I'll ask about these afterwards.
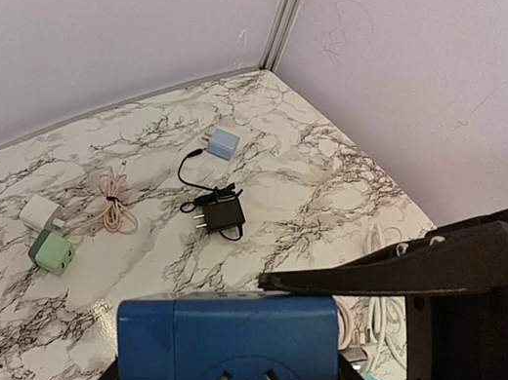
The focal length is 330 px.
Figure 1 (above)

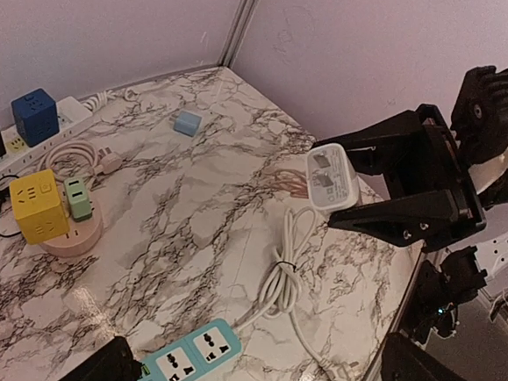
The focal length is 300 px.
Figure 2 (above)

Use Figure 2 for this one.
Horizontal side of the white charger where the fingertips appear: left
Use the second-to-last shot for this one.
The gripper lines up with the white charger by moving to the left.
